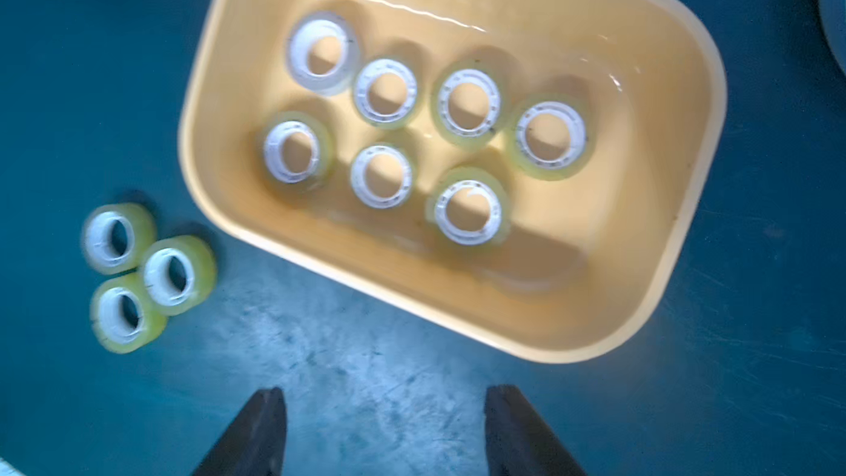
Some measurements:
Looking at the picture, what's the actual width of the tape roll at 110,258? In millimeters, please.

51 mm

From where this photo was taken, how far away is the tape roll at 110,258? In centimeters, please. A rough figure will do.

28 cm

